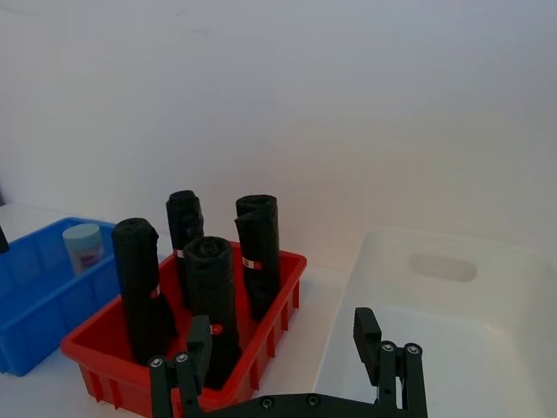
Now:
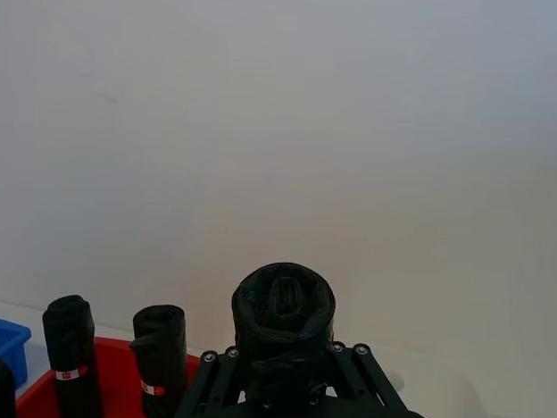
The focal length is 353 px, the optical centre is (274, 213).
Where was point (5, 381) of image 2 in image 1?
[151, 233]
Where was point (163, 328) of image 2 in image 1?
[261, 207]
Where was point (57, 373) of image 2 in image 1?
[178, 252]
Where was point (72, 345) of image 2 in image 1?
[189, 227]
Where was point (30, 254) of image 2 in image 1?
[141, 182]
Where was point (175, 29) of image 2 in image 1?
out of view
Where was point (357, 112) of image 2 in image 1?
[431, 12]
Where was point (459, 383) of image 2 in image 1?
[535, 266]
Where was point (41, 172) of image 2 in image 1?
[148, 108]
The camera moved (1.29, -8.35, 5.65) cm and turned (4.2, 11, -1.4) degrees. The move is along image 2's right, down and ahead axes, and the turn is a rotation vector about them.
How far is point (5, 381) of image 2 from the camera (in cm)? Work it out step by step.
Same point in image 1: (151, 233)
Lens distortion: small
With the camera's turn undone = (151, 233) rotated by (-4.2, -11, 1.4) degrees = (66, 258)
Shift in y = 258 - 381 = -123 px
Pixels from centre = 258 - 213 = 45 px
Depth = (focal length × move down - pixels from centre × move ahead) / shift = (353 × (-8.35) - 45 × 5.65) / (-123) = (-2947.55 - 254.25) / (-123) = -3201.8 / (-123) = 26.0 cm
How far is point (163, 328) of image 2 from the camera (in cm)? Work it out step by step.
Same point in image 1: (261, 207)
Lens distortion: small
With the camera's turn undone = (261, 207) rotated by (-4.2, -11, 1.4) degrees = (192, 232)
Shift in y = 232 - 328 = -96 px
Pixels from centre = 232 - 213 = 19 px
Depth = (focal length × move down - pixels from centre × move ahead) / shift = (353 × (-8.35) - 19 × 5.65) / (-96) = (-2947.55 - 107.35) / (-96) = -3054.9 / (-96) = 31.8 cm
